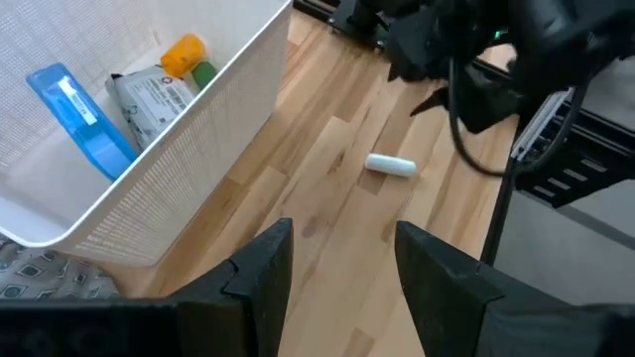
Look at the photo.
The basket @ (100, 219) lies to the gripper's left.
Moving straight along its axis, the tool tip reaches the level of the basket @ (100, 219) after 0.132 m.
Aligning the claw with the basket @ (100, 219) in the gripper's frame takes 0.187 m left and 0.061 m down.
